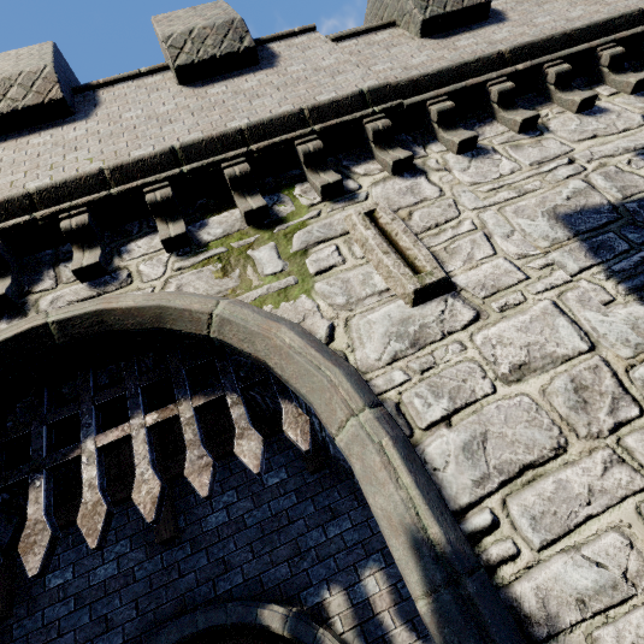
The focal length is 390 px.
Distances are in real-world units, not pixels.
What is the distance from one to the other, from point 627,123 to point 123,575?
900 centimetres

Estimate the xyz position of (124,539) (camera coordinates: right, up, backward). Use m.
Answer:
(-2.62, -2.89, -5.11)

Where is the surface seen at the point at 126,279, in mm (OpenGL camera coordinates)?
(-2210, 479, -4372)

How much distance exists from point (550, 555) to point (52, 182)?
6.15 m

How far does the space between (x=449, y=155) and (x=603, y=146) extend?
6.47ft

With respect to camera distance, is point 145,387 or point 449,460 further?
point 145,387

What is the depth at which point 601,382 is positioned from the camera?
10.3ft

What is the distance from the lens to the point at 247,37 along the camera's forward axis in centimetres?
619

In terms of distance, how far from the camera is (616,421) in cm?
294

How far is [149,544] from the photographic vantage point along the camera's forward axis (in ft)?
16.6

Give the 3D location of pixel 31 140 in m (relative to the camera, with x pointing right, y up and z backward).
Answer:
(-4.16, 2.61, -5.53)

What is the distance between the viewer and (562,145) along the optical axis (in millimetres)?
5161

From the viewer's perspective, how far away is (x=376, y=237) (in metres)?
4.20

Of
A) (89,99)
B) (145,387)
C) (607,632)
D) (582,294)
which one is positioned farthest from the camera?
(89,99)

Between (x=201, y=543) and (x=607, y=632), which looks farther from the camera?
(x=201, y=543)

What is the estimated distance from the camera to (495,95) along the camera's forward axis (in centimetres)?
551

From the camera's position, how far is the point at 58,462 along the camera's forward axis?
3.82 m

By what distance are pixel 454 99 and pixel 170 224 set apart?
436 centimetres

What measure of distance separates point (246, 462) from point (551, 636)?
253 centimetres

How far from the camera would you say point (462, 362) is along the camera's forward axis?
3359 mm

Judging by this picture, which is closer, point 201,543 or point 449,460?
point 449,460

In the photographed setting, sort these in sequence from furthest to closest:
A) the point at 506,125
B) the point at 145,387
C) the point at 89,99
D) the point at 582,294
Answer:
the point at 89,99 → the point at 506,125 → the point at 145,387 → the point at 582,294

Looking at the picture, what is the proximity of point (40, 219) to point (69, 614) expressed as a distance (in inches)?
188
